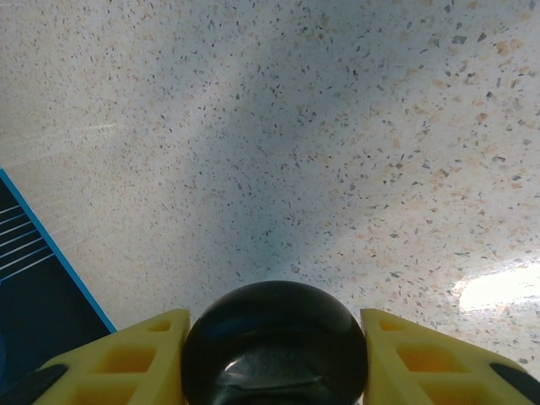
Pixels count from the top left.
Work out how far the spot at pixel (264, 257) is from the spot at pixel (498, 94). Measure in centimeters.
Approximately 17.8 cm.
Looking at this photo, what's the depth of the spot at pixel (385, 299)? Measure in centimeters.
Approximately 20.4 cm.
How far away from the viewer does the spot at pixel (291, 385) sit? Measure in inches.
2.9 in or so.
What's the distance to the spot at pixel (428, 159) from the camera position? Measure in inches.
Depth: 6.1 in.
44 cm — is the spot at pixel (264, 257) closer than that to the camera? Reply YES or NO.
YES
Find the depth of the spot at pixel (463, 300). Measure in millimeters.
175 mm or so.
